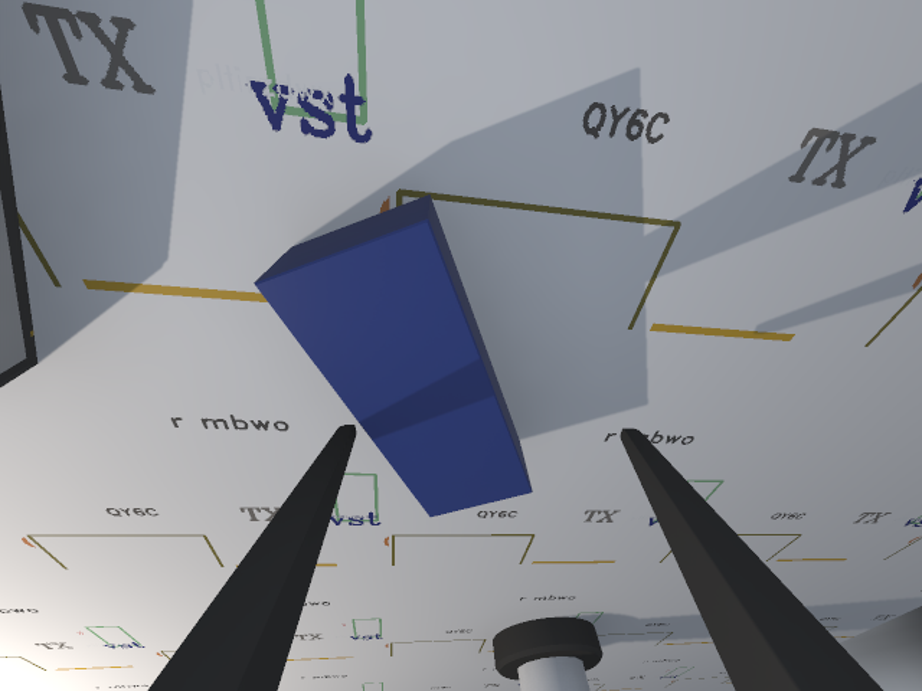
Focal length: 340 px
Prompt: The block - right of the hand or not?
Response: Nope

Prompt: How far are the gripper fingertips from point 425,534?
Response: 11.4 centimetres

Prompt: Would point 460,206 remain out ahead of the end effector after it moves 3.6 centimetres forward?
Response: Nope

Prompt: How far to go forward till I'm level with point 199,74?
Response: 1.2 centimetres

